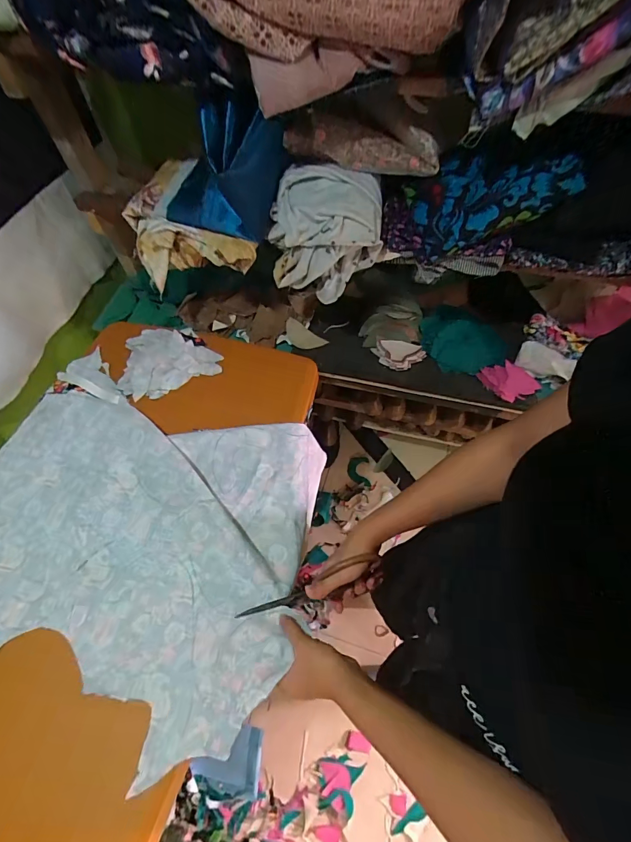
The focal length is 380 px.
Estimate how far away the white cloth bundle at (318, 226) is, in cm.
66.4
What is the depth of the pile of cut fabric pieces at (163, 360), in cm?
75.4
